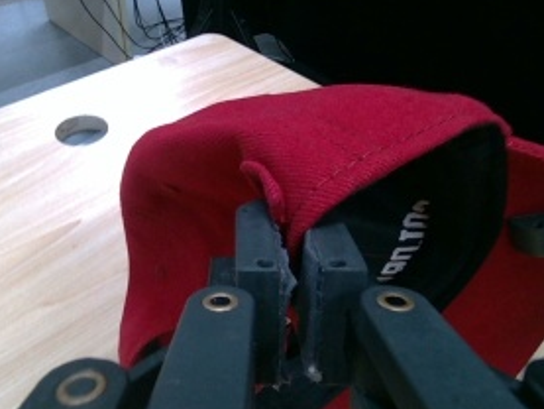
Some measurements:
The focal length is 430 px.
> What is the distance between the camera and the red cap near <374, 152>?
98 millimeters.
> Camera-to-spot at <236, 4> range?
1276 millimeters.
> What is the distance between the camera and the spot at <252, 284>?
78 millimeters.
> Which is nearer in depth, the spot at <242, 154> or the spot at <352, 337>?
The spot at <352, 337>.
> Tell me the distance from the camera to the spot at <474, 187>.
131 millimeters.
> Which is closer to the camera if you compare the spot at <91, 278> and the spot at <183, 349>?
The spot at <183, 349>.
